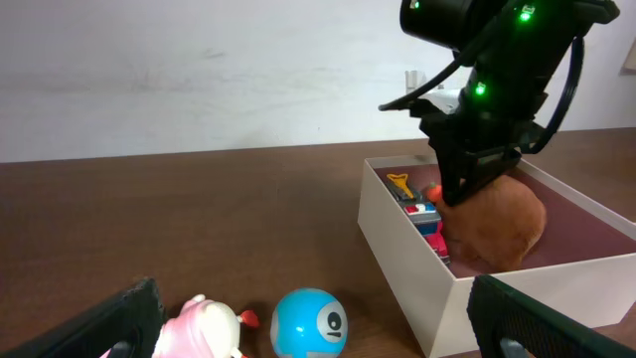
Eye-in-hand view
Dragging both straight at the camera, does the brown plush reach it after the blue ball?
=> Yes
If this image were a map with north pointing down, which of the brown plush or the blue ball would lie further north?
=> The blue ball
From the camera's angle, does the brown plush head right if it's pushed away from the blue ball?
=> Yes
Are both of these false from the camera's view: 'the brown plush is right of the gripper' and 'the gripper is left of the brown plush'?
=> No
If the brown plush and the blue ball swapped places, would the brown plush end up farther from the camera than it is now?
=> No
